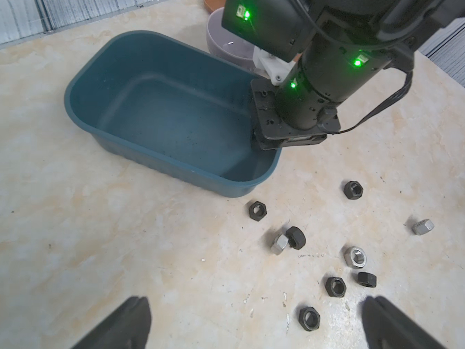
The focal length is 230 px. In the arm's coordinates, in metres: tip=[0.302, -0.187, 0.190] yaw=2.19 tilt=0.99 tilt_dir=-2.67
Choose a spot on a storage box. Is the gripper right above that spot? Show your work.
Storage box: at (161, 105)
Spot straight below the gripper: (214, 305)
Error right in the picture ≈ -0.093 m
Error up in the picture ≈ 0.237 m
Picture right, in the arm's axes = (cos(yaw), sin(yaw)) = (cos(2.19), sin(2.19)) = (-0.580, 0.814)
Picture up, in the arm's axes = (-sin(yaw), cos(yaw)) = (-0.814, -0.580)
Move = error right × picture right + error up × picture up = -0.093 × (-0.580, 0.814) + 0.237 × (-0.814, -0.580) = (-0.139, -0.213) m
Target = tip + move = (0.302, -0.187) + (-0.139, -0.213) = (0.163, -0.400) m
Length of the move = √((-0.139)² + (-0.213)²) = 0.254 m
Lined up (within 0.02 m)? 0.254 ≥ 0.02, so no
